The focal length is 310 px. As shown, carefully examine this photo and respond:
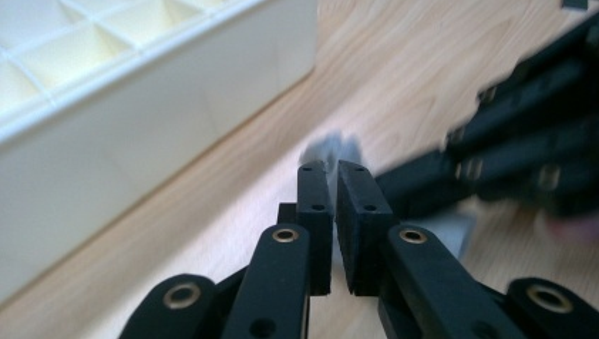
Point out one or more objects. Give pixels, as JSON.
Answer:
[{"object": "grey sock", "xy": [330, 147]}]

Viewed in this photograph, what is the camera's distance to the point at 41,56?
0.698ft

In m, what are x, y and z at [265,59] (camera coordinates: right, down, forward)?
(-0.021, -0.069, 0.193)

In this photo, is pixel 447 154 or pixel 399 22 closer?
pixel 447 154

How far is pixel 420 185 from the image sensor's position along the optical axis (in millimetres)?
121

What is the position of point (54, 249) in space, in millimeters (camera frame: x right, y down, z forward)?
(-120, 39, 150)

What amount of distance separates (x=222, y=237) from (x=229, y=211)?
0.052 feet

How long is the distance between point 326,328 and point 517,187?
0.312 feet

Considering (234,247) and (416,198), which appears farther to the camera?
(234,247)

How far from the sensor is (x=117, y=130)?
0.141 meters

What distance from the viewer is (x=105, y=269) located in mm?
158

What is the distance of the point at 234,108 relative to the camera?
0.642 feet

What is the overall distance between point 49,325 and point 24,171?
2.98 inches

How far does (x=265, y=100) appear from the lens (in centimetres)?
21.6

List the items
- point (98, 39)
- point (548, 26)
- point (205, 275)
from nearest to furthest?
point (205, 275) → point (98, 39) → point (548, 26)

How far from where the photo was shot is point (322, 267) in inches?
2.88

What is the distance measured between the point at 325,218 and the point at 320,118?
0.154m

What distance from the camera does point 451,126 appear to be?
0.207 metres
